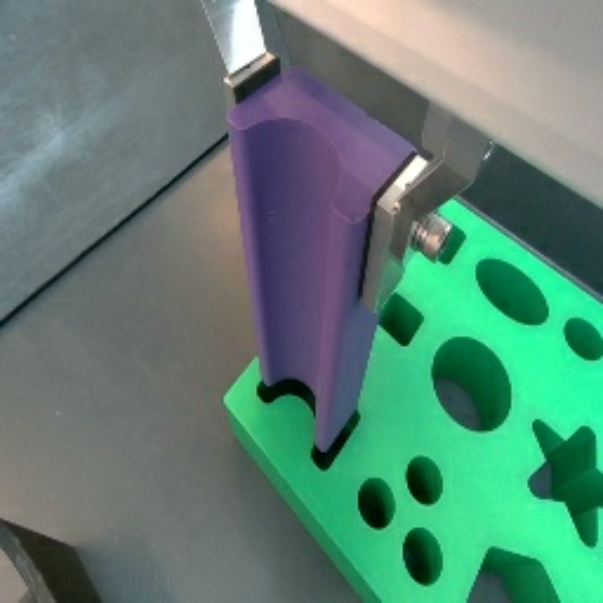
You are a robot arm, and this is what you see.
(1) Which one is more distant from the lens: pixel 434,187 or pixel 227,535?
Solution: pixel 227,535
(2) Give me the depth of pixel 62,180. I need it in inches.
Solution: 13.7
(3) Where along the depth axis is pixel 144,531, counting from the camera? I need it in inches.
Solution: 10.1
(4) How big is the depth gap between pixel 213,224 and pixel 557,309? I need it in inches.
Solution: 4.2
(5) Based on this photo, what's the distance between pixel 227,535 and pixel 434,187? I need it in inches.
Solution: 9.1
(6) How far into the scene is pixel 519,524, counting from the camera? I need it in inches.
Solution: 8.3
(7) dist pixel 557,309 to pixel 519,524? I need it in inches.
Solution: 5.1
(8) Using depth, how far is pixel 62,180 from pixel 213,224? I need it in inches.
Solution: 5.7
